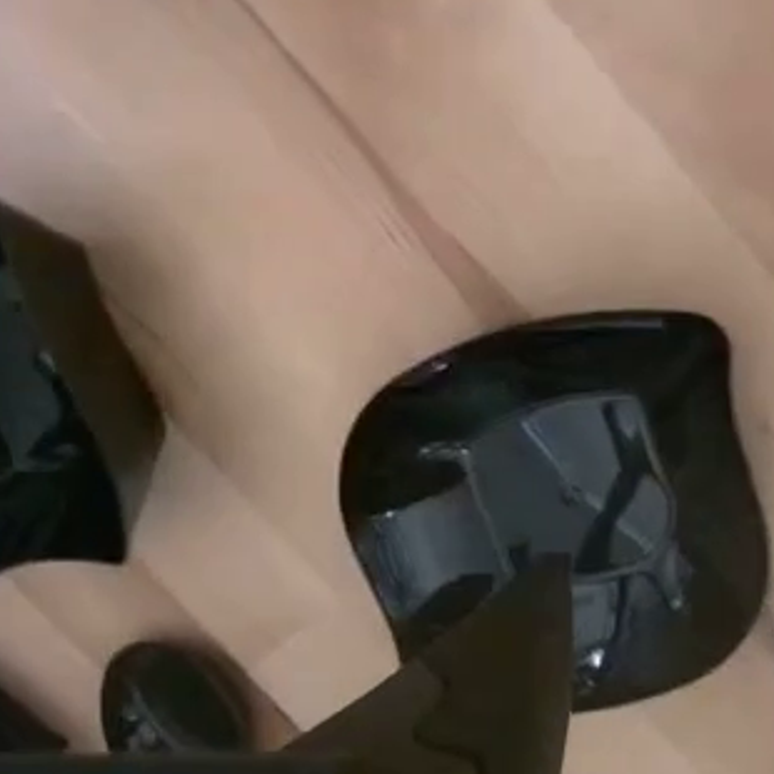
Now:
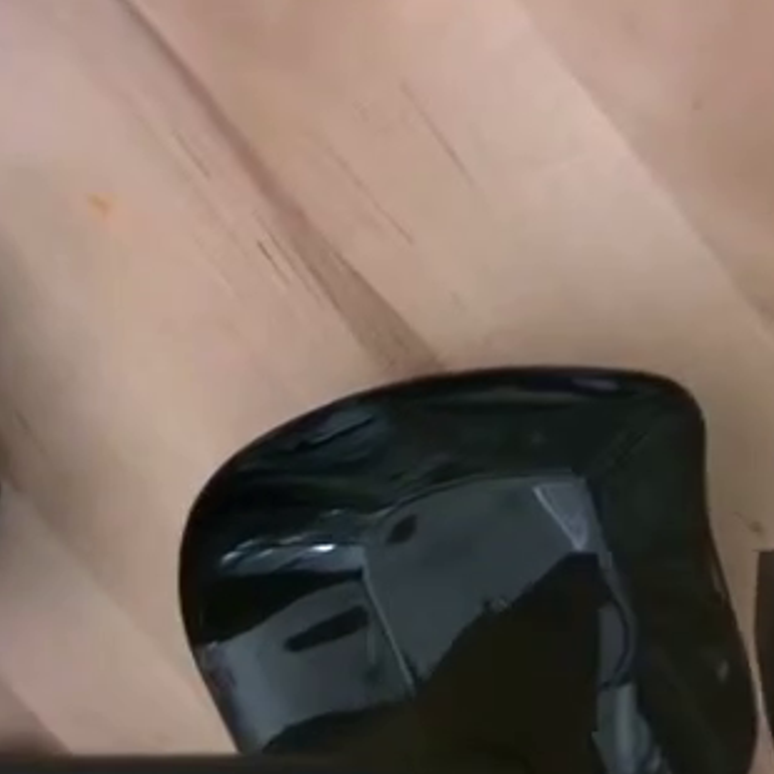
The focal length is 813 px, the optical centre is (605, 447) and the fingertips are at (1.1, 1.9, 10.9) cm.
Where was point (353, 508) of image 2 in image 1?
[466, 428]
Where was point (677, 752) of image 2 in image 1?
[709, 570]
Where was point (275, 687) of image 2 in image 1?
[435, 552]
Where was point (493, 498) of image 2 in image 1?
[570, 415]
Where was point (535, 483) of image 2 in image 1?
[603, 402]
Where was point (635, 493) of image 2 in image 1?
[678, 408]
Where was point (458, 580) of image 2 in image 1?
[541, 480]
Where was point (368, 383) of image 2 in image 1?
[472, 330]
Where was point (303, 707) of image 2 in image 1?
[452, 569]
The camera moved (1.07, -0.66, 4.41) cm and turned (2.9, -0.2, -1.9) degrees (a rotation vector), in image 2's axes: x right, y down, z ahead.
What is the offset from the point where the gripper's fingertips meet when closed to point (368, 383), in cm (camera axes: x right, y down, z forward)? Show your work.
Same point in image 1: (472, 330)
Lens distortion: small
Without the rotation = (472, 330) rotated by (-2.9, 0.2, 1.9) degrees = (479, 368)
Parallax in x = 479 - 368 = 111 px
Pixels from centre = 479 - 605 = -126 px
Depth = (focal length × move right - pixels from centre × move ahead) / parallax = (813 × 1.07 - (-126) × 4.41) / 111 = (869.91 - (-555.66)) / 111 = 1425.57 / 111 = 12.8 cm
Right of the camera = (x - centre x) × depth / focal length = (368 - 605) × 12.8 / 813 = -3.7 cm
Down from the camera = (y - centre y) × depth / focal length = (383 - 447) × 12.8 / 813 = -1.0 cm
From the fingertips = (right, down, depth) - fingertips = (-3.7, -1.0, 12.8) - (1.1, 1.9, 10.9) = (-4.8, -2.9, 1.9) cm
Is that point where the fingertips would close? no
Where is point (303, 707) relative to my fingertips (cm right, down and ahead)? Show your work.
Same point in image 1: (452, 569)
Lens distortion: small
Without the rotation = (452, 569) rotated by (-2.9, 0.2, 1.9) degrees = (449, 606)
Parallax in x = 449 - 303 = 146 px
Pixels from centre = 449 - 605 = -156 px
Depth = (focal length × move right - pixels from centre × move ahead) / parallax = (813 × 1.07 - (-156) × 4.41) / 146 = (869.91 - (-687.96)) / 146 = 1557.87 / 146 = 10.7 cm
Right of the camera = (x - centre x) × depth / focal length = (303 - 605) × 10.7 / 813 = -4.0 cm
Down from the camera = (y - centre y) × depth / focal length = (707 - 447) × 10.7 / 813 = 3.4 cm
From the fingertips = (right, down, depth) - fingertips = (-4.0, 3.4, 10.7) - (1.1, 1.9, 10.9) = (-5.1, 1.5, -0.2) cm
Is that point where the fingertips would close? no
